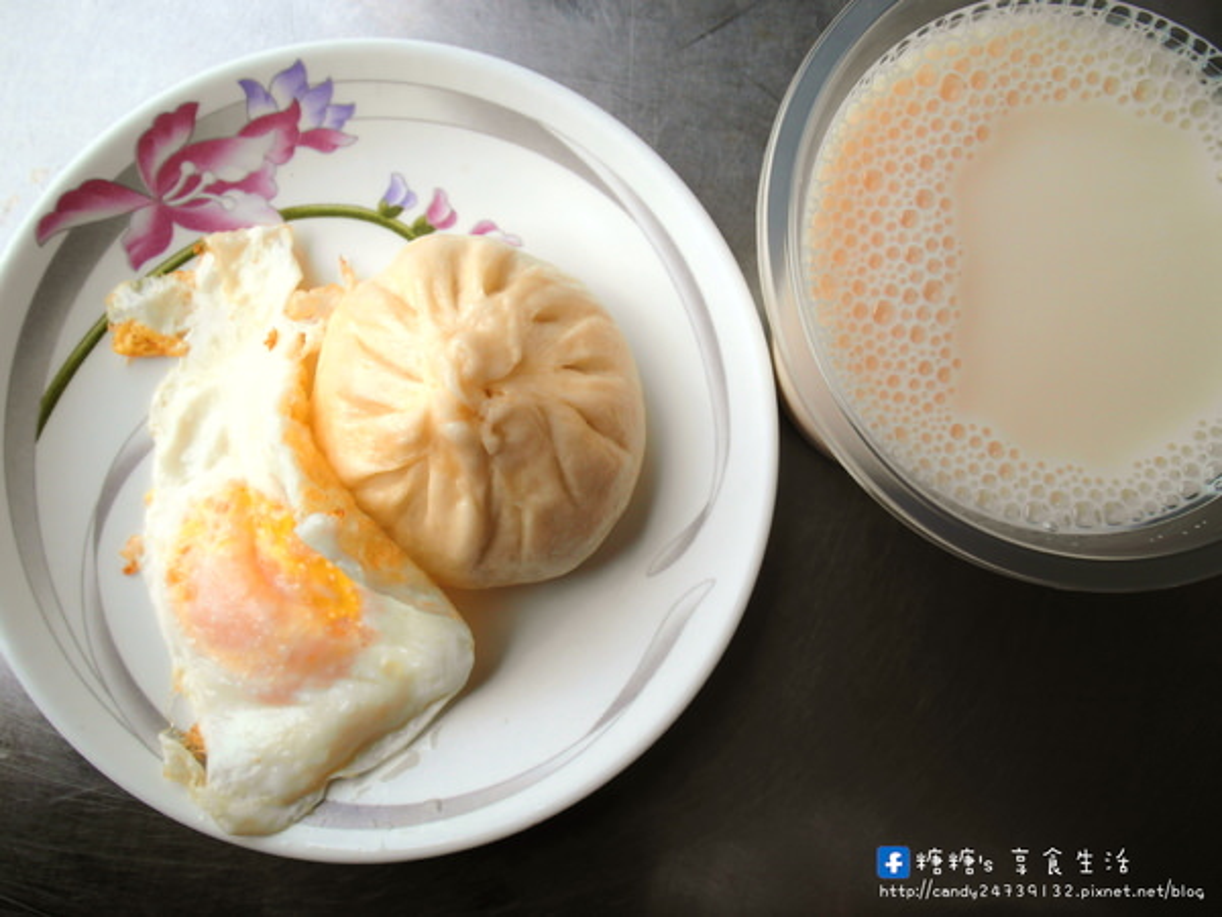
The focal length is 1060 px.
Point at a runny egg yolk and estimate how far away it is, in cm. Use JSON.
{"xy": [261, 596], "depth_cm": 22.8}
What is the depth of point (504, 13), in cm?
27.9
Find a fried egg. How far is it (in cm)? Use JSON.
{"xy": [271, 553], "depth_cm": 23.1}
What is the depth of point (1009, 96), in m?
0.22
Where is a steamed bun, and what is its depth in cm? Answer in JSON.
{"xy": [481, 410], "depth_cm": 22.0}
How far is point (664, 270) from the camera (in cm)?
25.1
